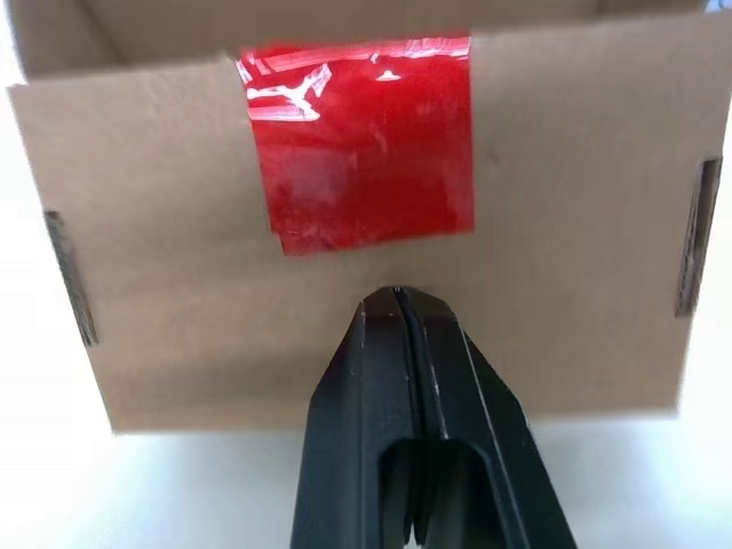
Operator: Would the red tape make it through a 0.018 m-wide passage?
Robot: No.
